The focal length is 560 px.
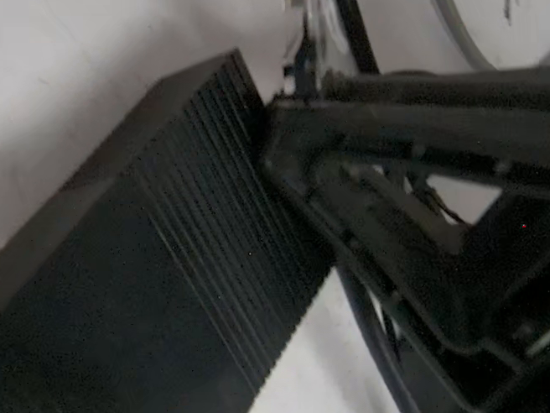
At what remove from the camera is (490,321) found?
0.146 meters

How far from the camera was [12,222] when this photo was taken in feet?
0.386

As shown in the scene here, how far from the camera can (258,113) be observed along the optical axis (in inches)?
6.16

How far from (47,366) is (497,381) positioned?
0.104 meters

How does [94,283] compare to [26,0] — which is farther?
[26,0]

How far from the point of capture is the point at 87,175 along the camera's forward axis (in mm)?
125

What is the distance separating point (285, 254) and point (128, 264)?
54 mm

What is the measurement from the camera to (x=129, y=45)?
0.155m

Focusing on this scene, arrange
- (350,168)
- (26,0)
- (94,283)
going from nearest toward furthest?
(94,283), (26,0), (350,168)

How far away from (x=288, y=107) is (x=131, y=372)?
0.230ft

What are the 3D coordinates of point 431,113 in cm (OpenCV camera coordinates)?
(3.0, -1.7, 14.0)

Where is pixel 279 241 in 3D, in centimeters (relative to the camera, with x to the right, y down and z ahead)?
(0.0, 0.9, 15.7)

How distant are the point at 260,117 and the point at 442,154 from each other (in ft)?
0.139

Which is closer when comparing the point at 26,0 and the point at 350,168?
the point at 26,0

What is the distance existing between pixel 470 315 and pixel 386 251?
0.022 meters

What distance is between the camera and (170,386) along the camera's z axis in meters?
0.120

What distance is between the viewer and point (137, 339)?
114 millimetres

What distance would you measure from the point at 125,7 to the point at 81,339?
0.090 metres

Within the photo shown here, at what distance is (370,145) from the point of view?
14.5cm

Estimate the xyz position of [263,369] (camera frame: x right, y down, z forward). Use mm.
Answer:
(-3, 38, 147)

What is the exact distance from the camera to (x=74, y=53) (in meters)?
0.139

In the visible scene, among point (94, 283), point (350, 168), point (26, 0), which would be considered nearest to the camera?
point (94, 283)
